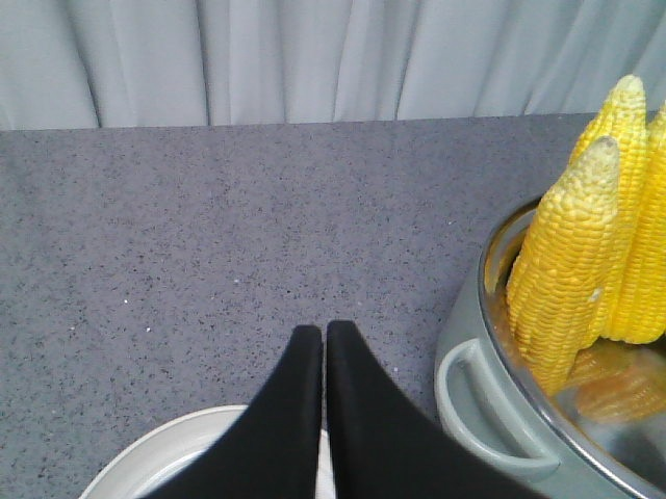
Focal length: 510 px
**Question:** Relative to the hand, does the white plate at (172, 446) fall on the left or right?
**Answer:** left

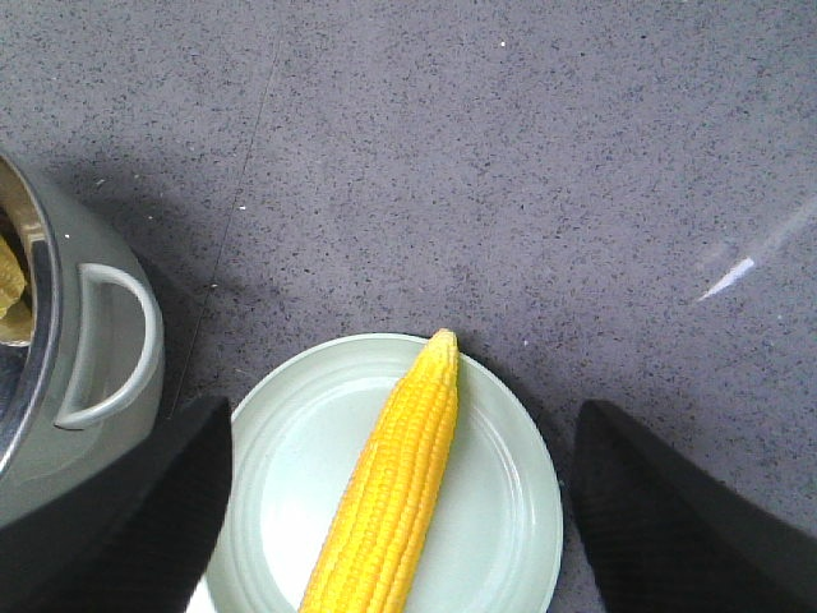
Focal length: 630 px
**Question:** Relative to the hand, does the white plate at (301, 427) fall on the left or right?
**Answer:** left

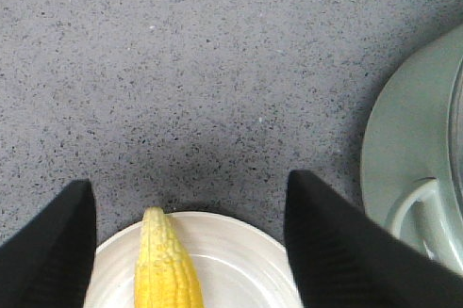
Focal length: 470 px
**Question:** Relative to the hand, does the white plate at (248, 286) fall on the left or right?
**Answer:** right

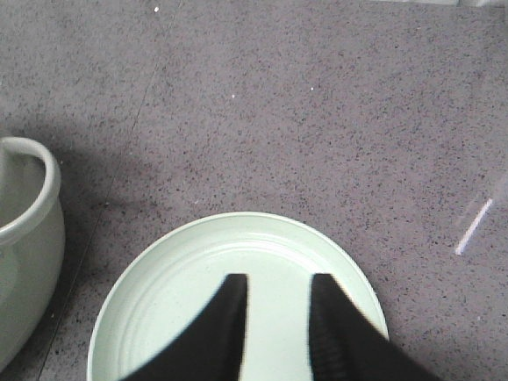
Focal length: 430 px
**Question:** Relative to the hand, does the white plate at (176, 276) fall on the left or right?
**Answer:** left

